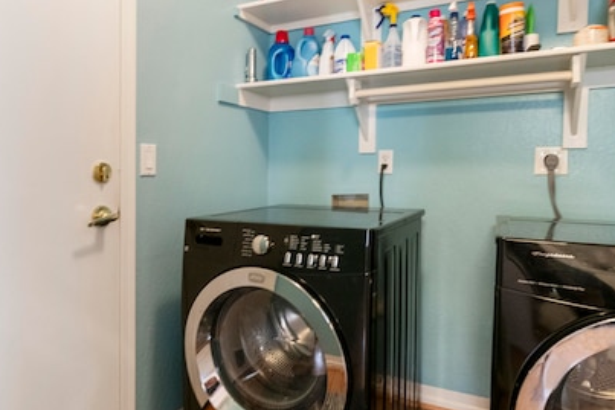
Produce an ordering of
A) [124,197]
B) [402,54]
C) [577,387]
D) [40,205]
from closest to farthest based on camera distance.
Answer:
[577,387] → [40,205] → [124,197] → [402,54]

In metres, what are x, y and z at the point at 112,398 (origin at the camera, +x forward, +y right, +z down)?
(1.37, -0.66, 0.66)

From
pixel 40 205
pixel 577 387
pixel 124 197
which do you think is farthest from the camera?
pixel 124 197

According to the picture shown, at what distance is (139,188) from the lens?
55.8 inches

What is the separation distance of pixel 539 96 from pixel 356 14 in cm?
90

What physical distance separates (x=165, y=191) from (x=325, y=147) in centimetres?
83

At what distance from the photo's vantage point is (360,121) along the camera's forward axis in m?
1.85

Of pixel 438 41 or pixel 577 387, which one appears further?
pixel 438 41

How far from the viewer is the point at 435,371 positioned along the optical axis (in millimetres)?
1794

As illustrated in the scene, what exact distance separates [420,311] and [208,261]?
1.03m

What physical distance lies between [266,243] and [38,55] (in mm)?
820

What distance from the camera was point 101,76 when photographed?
4.22ft

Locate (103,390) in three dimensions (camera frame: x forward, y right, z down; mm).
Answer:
(1339, -675, 618)

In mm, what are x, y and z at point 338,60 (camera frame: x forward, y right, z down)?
(1800, 143, -663)

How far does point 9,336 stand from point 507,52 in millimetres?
1804

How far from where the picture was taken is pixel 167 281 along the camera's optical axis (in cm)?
155

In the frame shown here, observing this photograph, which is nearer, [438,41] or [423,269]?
[438,41]

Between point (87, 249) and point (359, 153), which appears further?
point (359, 153)

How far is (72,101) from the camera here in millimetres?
1212

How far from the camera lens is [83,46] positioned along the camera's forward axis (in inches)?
48.5

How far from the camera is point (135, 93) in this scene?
1.38 metres

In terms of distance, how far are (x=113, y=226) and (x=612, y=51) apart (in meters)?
1.75

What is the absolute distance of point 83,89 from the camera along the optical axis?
124cm
